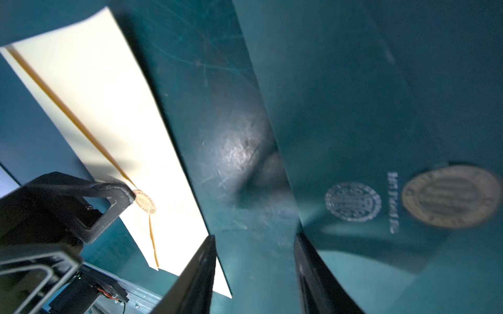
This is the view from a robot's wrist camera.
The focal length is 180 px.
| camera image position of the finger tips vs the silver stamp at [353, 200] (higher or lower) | Lower. |
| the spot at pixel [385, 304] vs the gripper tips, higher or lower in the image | Lower. |
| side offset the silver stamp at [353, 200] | Right by 4.2 centimeters. |
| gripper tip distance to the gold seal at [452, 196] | 8.4 centimeters. |
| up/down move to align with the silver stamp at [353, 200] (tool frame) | Up by 3.6 centimeters. |
